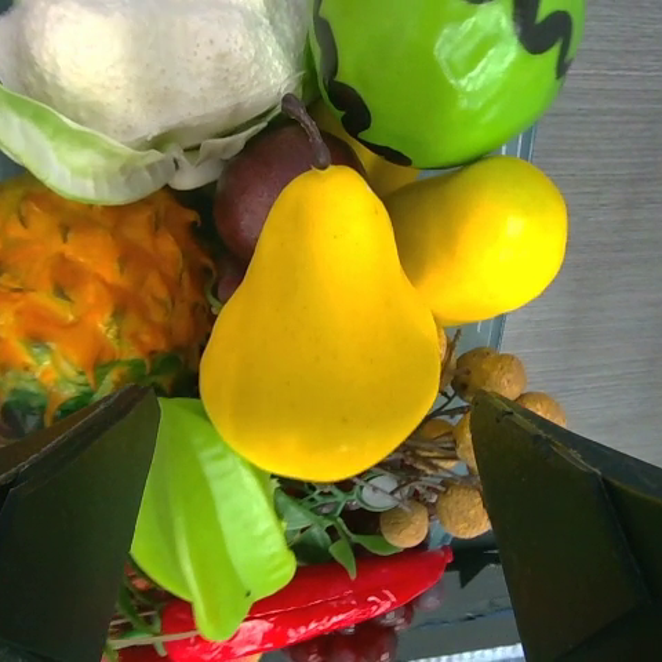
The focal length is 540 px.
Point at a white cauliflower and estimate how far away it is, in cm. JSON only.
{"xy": [174, 76], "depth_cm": 15.7}
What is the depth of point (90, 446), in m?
0.105
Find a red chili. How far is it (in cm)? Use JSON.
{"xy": [320, 600], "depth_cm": 23.0}
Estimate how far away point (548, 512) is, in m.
0.100
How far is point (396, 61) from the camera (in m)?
0.142
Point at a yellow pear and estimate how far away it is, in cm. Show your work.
Location: (320, 359)
Endpoints: (287, 476), (376, 197)
Apparent span = √((376 - 287)² + (476 - 197)²) = 293 px
Real span ≈ 8.1 cm
Depth = focal length × real span / apparent span = 540 × 8.1 / 293 = 14.9 cm
